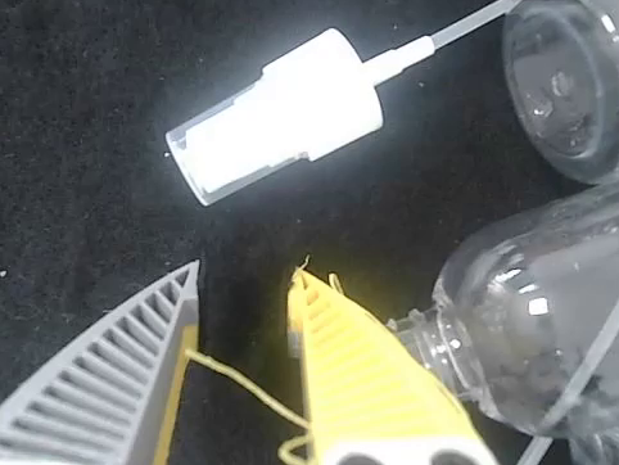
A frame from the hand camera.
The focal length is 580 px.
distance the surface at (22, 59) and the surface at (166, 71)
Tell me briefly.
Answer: 0.036 m
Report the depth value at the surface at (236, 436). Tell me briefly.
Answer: Depth: 0.136 m.
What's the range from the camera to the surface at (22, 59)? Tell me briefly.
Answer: That's 0.137 m.
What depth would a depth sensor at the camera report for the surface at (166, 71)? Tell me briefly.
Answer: That's 0.138 m.
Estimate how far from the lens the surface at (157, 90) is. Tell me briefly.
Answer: Maybe 0.138 m.
